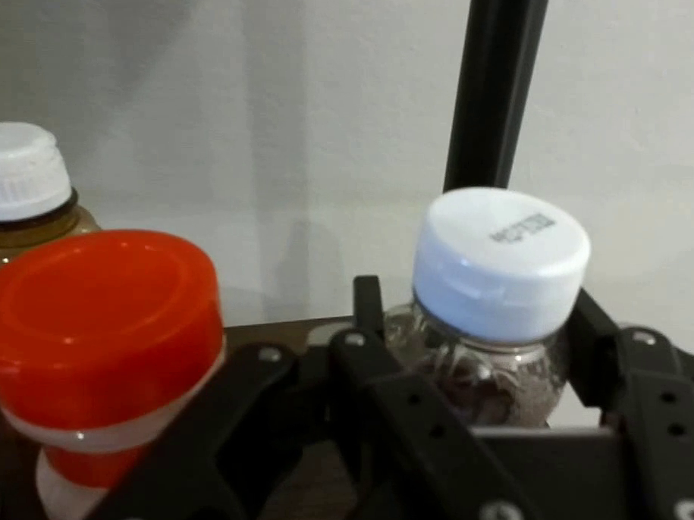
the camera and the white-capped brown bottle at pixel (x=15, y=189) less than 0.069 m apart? No.
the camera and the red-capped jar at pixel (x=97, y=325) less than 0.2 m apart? Yes.
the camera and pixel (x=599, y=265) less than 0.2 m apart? No.
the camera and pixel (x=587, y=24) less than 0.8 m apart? Yes.
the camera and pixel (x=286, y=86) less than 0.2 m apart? No.
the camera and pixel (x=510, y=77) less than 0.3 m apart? Yes.
